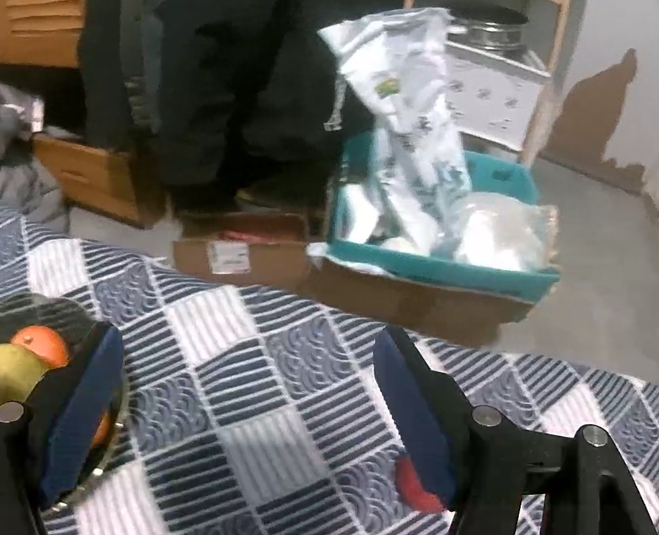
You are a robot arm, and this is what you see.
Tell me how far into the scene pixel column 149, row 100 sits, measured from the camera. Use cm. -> 55.7
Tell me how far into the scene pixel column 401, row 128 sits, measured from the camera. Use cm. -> 52.2
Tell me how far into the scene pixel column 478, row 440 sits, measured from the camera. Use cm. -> 7.5
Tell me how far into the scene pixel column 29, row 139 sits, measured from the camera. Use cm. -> 79.9
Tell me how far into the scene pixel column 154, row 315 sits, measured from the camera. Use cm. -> 38.8
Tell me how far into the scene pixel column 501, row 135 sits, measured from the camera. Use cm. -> 71.4
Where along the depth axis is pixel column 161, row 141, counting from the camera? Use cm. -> 57.4
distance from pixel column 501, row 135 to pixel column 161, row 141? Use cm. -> 60.9
